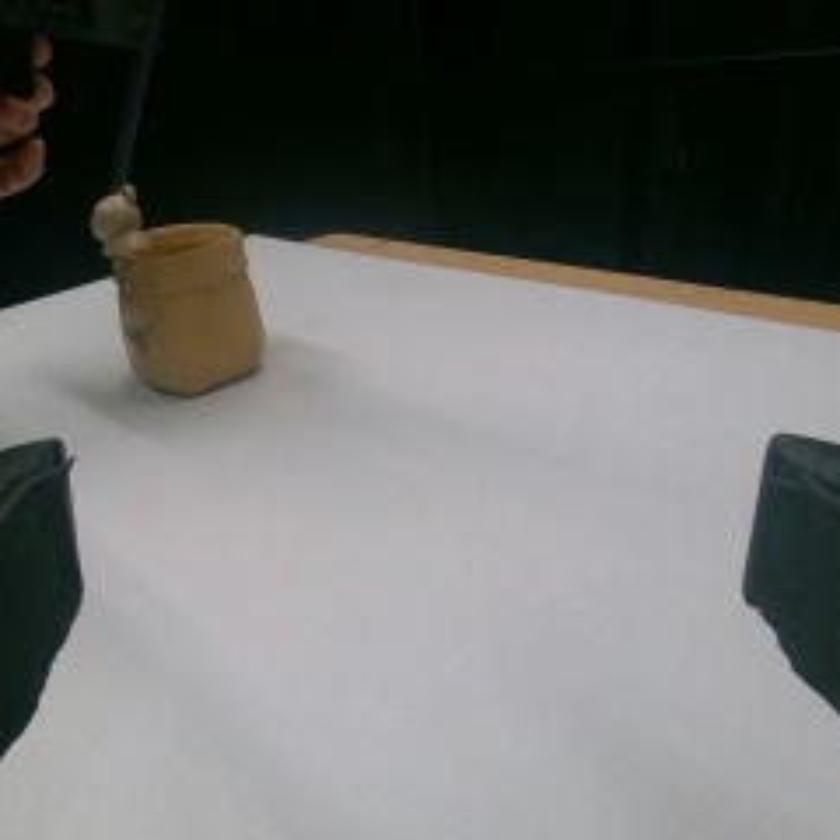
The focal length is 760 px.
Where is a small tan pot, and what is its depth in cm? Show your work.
Location: (190, 306)
Endpoints: (120, 324), (253, 292)
Size in pixels = √((253 - 120)² + (324 - 292)²) = 137 px
Real size ≈ 7.2 cm
Distance = focal length · real size / size in pixels = 760 · 7.2 / 137 = 39.9 cm
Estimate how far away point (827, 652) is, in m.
0.08
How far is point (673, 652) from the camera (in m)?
0.21
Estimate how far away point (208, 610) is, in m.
0.25
